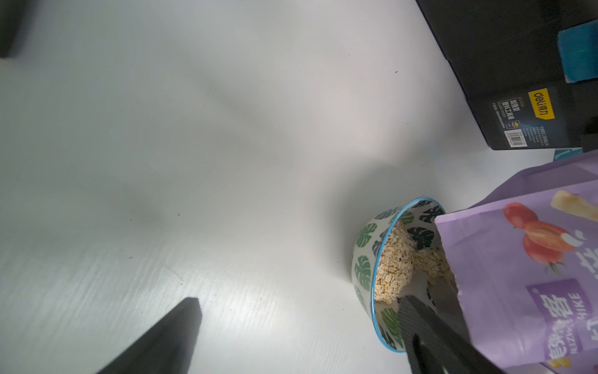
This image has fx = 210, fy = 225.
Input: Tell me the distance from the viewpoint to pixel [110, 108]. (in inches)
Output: Close to 4.4 in.
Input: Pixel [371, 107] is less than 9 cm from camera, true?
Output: no
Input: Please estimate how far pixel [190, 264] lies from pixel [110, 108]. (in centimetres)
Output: About 9.6 cm apart.
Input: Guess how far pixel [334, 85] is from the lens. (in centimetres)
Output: 18.8 cm, roughly.
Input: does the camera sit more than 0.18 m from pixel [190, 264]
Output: no
